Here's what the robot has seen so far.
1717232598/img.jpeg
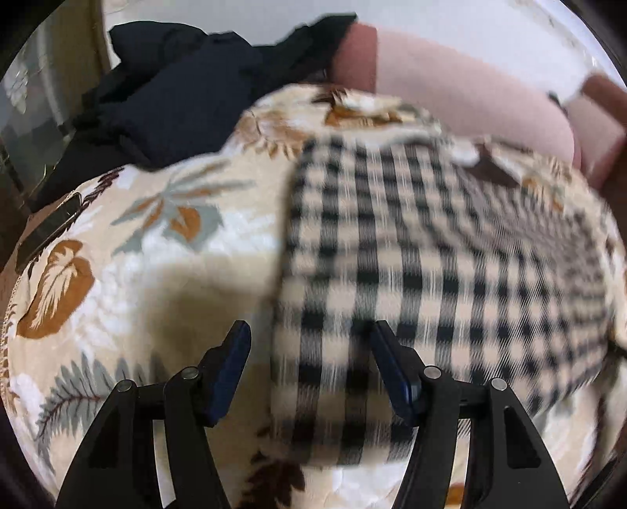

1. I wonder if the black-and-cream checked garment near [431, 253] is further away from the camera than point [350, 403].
yes
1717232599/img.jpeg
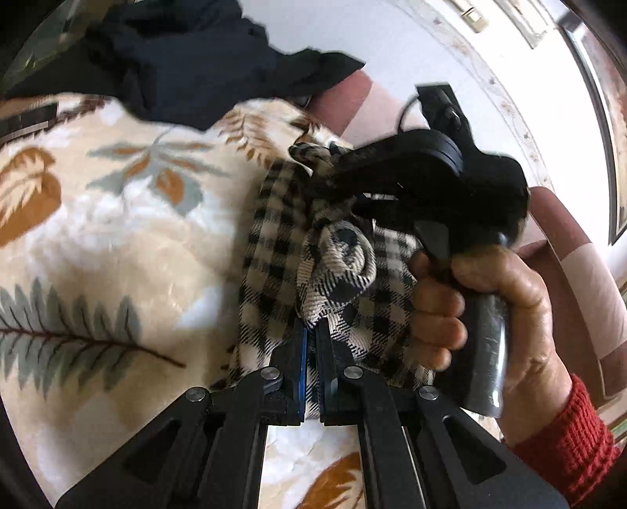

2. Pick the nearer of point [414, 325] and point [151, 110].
point [414, 325]
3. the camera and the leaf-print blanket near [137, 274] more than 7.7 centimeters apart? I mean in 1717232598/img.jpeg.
yes
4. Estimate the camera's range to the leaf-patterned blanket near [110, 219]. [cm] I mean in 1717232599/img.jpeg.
14.0 centimeters
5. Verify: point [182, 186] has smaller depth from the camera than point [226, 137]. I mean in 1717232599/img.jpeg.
yes
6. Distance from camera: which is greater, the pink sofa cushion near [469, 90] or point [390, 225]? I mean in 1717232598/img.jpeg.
the pink sofa cushion near [469, 90]
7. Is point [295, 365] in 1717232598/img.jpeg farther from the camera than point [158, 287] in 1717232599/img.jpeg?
no
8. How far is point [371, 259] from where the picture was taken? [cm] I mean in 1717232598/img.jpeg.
13.9 centimeters
